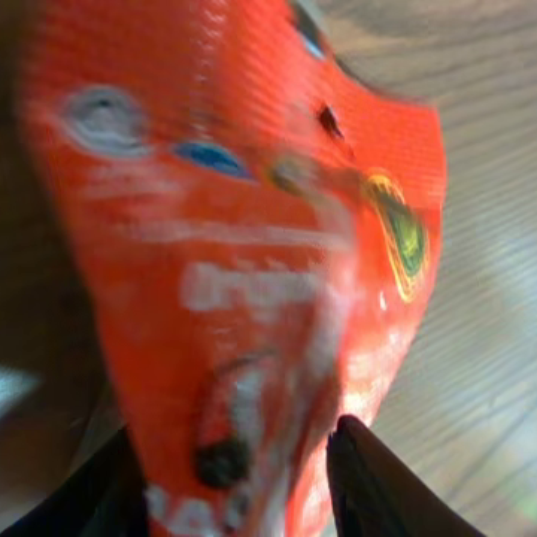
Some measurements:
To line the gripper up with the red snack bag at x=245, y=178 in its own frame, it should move 2 mm to the right and 48 mm up.
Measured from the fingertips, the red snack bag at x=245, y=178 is 51 mm away.
